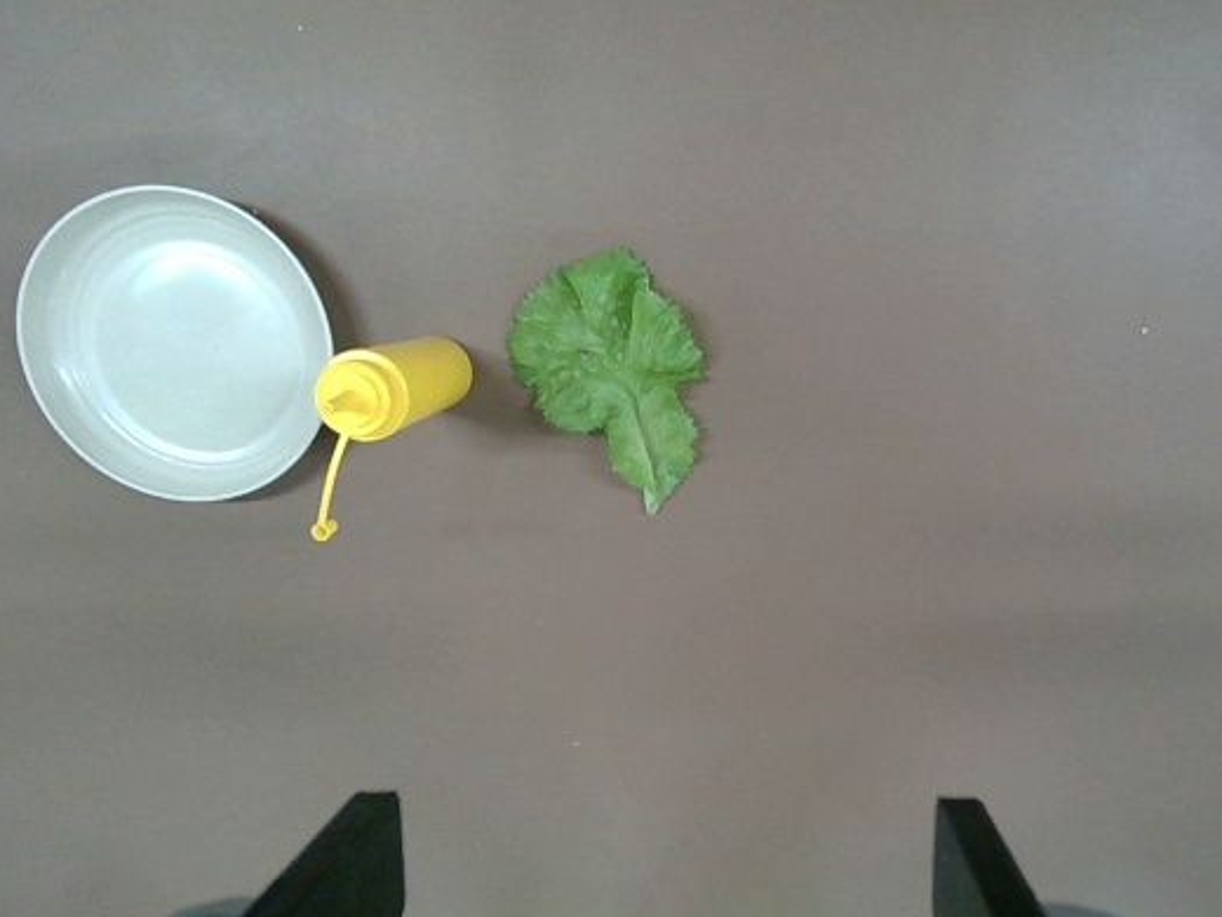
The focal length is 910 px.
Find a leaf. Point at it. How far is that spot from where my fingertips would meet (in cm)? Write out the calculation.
Where the fingertips would meet: pixel (676, 819), depth ≈ 16.4 cm
Leaf: pixel (602, 349), depth ≈ 58.4 cm
Ahead = object depth - fingertip depth = 58.4 - 16.4 = 42.0 cm
Right of the fingertips ≈ -7.5 cm
Down from the fingertips ≈ -14.9 cm
Distance = √(ahead² + right² + down²) = √(42.0² + (-7.5)² + (-14.9)²) = 45.2 cm
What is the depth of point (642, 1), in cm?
55.3
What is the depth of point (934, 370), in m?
0.605
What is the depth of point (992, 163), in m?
0.576
